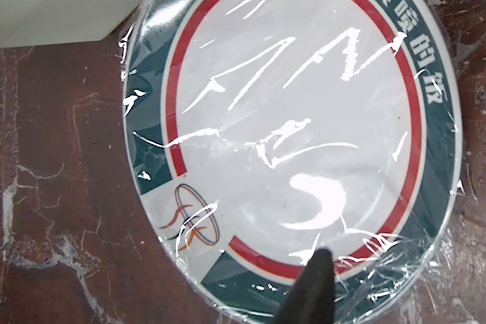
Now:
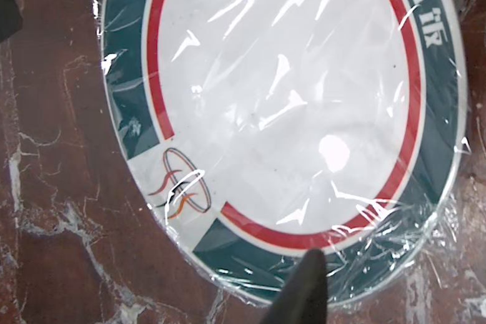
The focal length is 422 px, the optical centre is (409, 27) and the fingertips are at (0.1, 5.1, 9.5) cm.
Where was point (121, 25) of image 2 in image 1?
[145, 69]
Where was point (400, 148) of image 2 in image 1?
[402, 188]
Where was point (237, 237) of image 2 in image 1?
[244, 269]
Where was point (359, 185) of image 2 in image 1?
[364, 220]
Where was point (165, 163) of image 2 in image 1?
[177, 198]
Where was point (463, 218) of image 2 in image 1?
[454, 251]
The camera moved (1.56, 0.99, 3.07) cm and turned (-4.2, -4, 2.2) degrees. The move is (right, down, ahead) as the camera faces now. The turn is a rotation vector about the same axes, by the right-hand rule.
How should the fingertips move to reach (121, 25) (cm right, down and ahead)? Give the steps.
Match in image 1: (145, 69)
Lens distortion: small
Without the rotation = (145, 69) rotated by (4.2, 4, -2.2) degrees = (187, 46)
Disparity in x = 187 - 121 = 66 px
Pixels from centre = 187 - 409 = -222 px
Depth = (focal length * move right - pixels from centre * move ahead) / disparity = (422 * 1.56 - (-222) * 3.07) / 66 = (658.32 - (-681.54)) / 66 = 1339.86 / 66 = 20.3 cm
Right of the camera = (x - centre x) * depth / focal length = (121 - 409) * 20.3 / 422 = -13.9 cm
Down from the camera = (y - centre y) * depth / focal length = (25 - 27) * 20.3 / 422 = -0.1 cm
From the fingertips = (right, down, depth) - fingertips = (-13.9, -0.1, 20.3) - (0.1, 5.1, 9.5) = (-14.0, -5.2, 10.8) cm
Would closing now pinch that exact spot? no
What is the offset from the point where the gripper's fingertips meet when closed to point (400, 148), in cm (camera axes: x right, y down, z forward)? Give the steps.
Match in image 1: (402, 188)
Lens distortion: small
Without the rotation = (402, 188) rotated by (4.2, 4, -2.2) degrees = (437, 153)
Disparity in x = 437 - 400 = 37 px
Pixels from centre = 437 - 409 = 28 px
Depth = (focal length * move right - pixels from centre * move ahead) / disparity = (422 * 1.56 - 28 * 3.07) / 37 = (658.32 - 85.96) / 37 = 572.36 / 37 = 15.5 cm
Right of the camera: about -0.3 cm
Down from the camera: about 4.2 cm
From the fingertips = (right, down, depth) - fingertips = (-0.3, 4.2, 15.5) - (0.1, 5.1, 9.5) = (-0.4, -0.9, 6.0) cm
Would closing now pinch that exact spot? no
